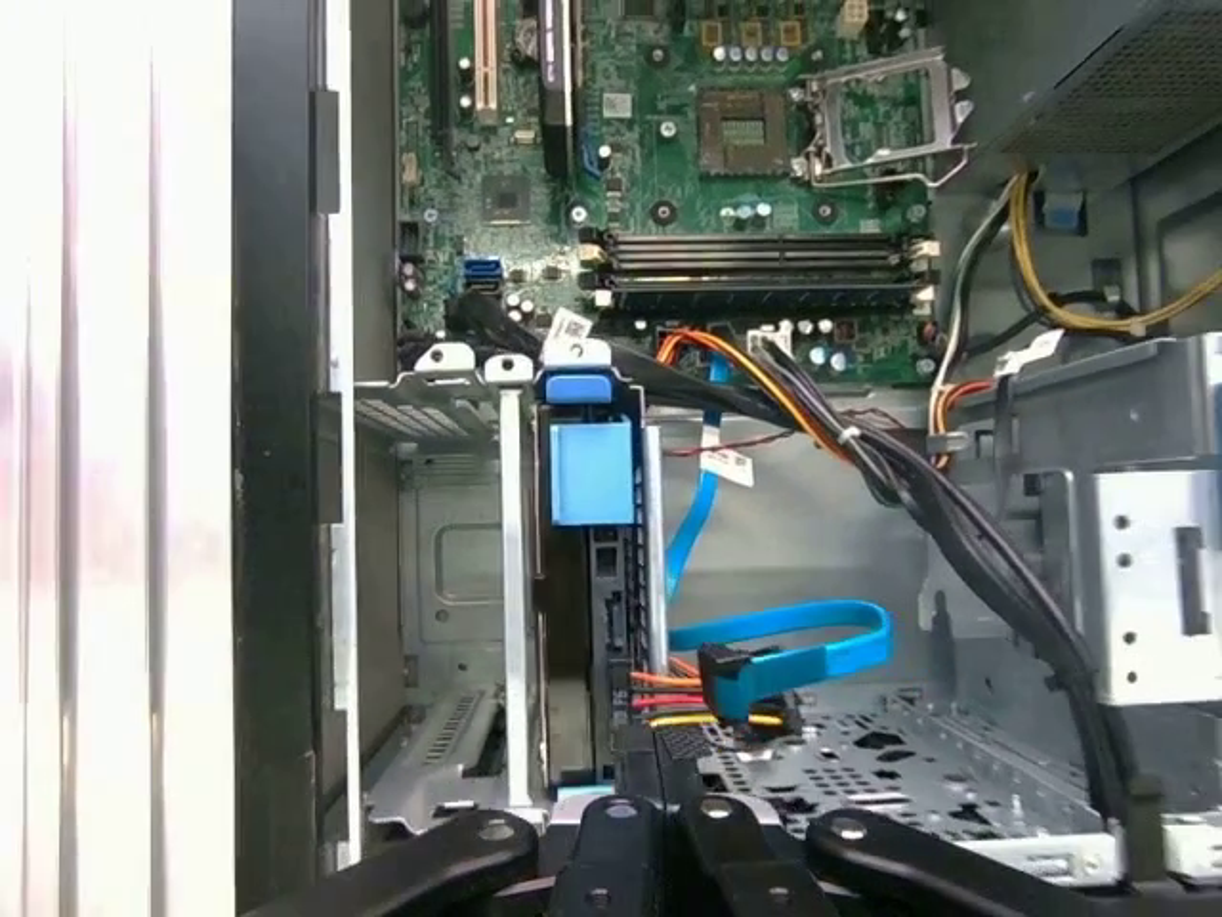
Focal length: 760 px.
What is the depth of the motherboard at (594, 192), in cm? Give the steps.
Real size ≈ 24.2 cm
Edge pixels: (401, 192), (928, 192)
Size in the image = 928 − 401 = 527 px
Distance = focal length × real size / size in the image = 760 × 24.2 / 527 = 34.9 cm
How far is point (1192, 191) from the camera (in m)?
0.34
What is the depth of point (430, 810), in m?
0.20
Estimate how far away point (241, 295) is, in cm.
17.7
